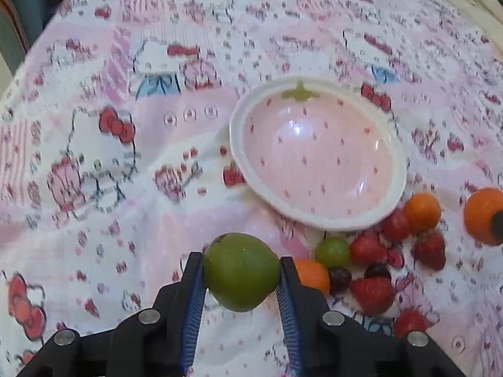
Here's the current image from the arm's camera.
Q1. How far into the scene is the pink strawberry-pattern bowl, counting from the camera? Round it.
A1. The pink strawberry-pattern bowl sits about 0.31 m away.

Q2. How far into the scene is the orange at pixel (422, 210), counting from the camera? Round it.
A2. The orange at pixel (422, 210) sits about 0.25 m away.

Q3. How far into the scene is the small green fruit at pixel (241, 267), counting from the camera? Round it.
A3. The small green fruit at pixel (241, 267) sits about 0.10 m away.

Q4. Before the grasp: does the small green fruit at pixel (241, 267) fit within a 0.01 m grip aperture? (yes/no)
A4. No.

